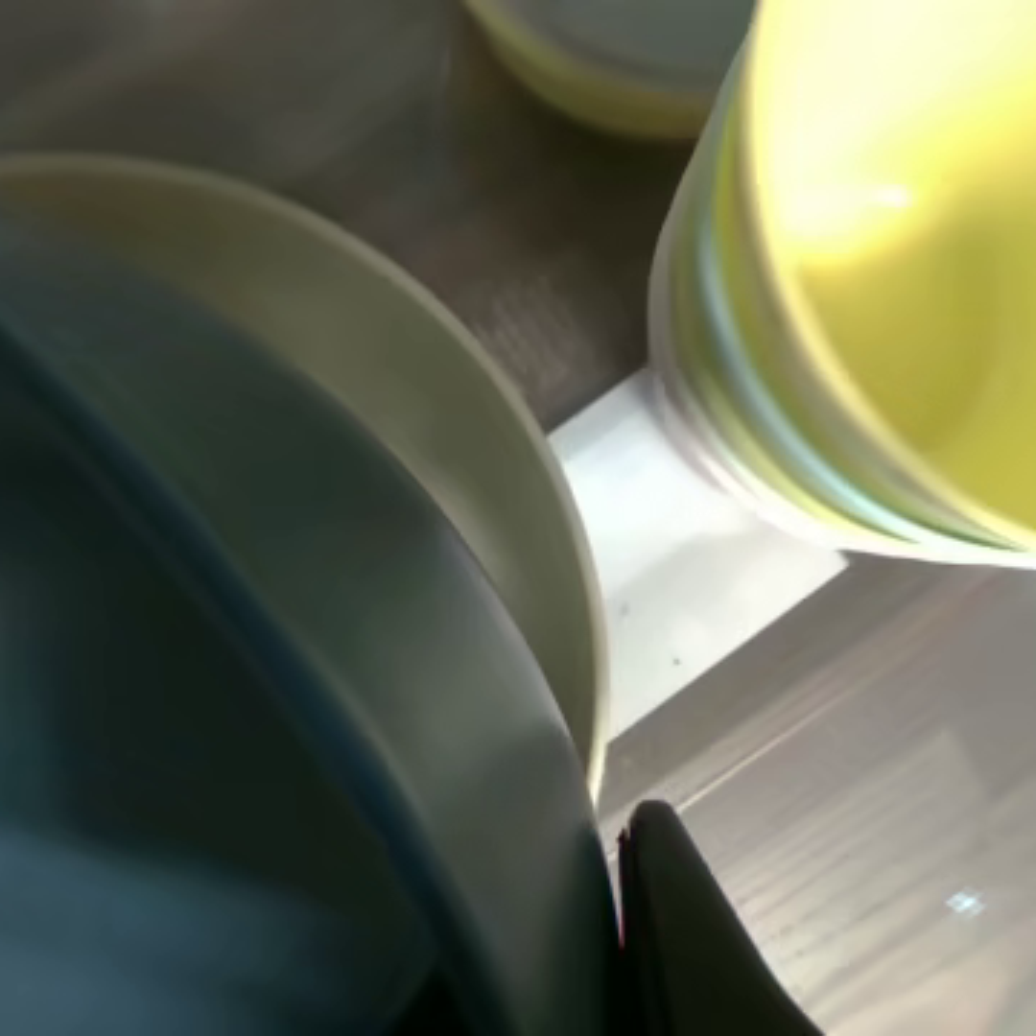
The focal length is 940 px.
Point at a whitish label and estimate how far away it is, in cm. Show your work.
Location: (703, 579)
Edge pixels: (565, 425), (729, 651)
Size in the image = sqrt((729 - 565)^2 + (651 - 425)^2) = 279 px
True size: about 7.0 cm
Distance = focal length * true size / size in the image = 940 * 7.0 / 279 = 23.6 cm
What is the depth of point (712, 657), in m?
0.235
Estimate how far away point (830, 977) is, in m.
0.238
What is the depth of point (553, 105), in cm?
21.6
